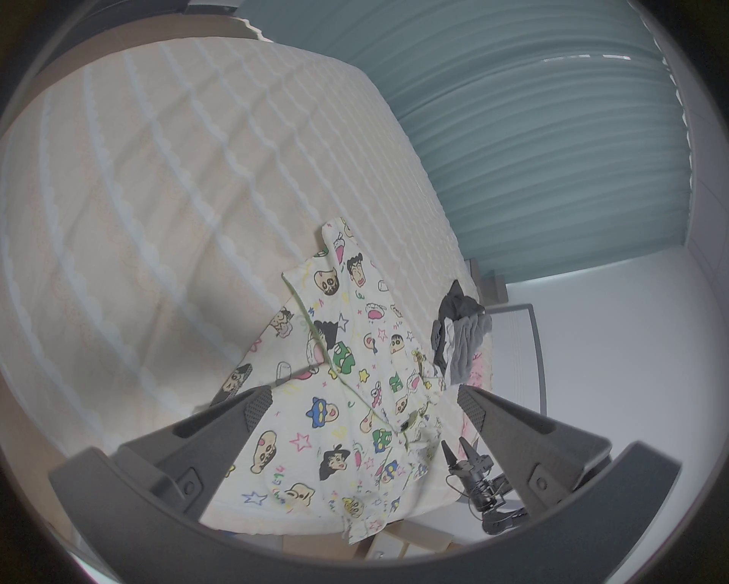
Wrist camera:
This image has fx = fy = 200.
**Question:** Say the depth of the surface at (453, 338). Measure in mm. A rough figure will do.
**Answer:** 662mm

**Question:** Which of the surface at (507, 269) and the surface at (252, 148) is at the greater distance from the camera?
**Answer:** the surface at (507, 269)

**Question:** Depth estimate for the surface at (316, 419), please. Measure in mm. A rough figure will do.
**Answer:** 233mm

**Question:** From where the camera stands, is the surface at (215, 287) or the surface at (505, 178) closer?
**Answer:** the surface at (215, 287)

